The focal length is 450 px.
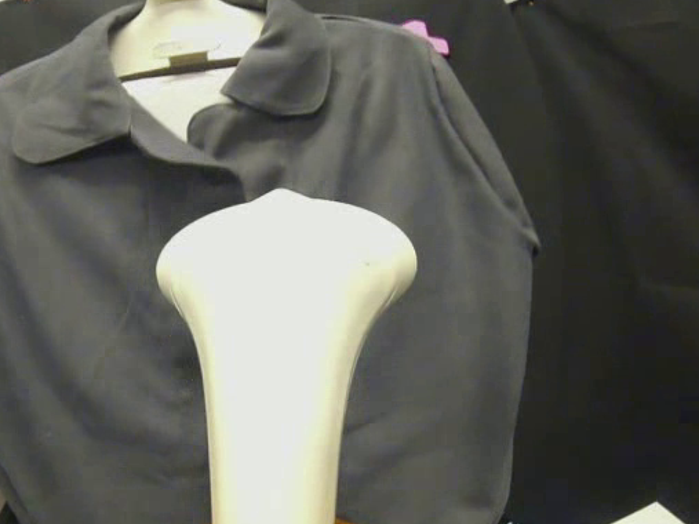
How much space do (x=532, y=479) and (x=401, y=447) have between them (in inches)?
44.24

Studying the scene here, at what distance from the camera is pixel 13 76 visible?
0.907 ft

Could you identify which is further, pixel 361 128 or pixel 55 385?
pixel 361 128

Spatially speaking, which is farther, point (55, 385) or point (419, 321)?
point (419, 321)

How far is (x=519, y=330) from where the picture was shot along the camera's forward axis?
32.1 centimetres

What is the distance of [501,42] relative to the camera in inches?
43.37

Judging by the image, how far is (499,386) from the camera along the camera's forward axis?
32.2cm

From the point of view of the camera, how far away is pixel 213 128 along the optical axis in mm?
290

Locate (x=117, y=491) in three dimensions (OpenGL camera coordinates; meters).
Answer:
(-0.163, -0.185, -0.251)

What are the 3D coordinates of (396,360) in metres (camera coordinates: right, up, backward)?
(0.036, -0.081, -0.324)

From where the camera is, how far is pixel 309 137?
31.6cm

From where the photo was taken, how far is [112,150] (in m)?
0.272

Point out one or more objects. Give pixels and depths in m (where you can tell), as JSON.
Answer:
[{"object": "shirt", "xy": [94, 295], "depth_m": 0.266}, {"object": "steamer", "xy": [280, 379], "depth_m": 0.120}, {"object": "pale mannequin hanger", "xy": [184, 22]}]

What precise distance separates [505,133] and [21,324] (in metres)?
1.165

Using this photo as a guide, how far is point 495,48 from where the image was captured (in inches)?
43.41

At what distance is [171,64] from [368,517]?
0.438 meters

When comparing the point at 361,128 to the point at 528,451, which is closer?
the point at 361,128

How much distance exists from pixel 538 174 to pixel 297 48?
0.974 meters
